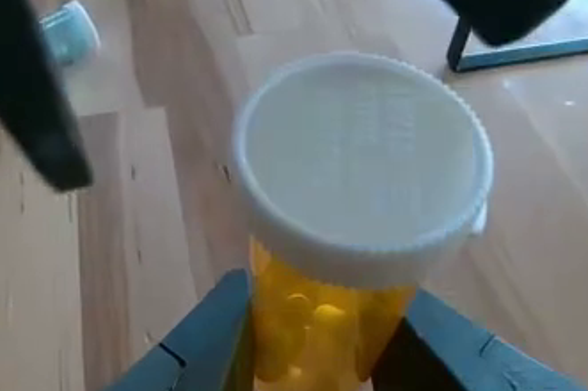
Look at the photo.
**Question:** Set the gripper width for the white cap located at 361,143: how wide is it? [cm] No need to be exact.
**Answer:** 3 centimetres

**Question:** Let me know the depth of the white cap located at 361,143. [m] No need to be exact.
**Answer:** Somewhere near 0.06 metres.

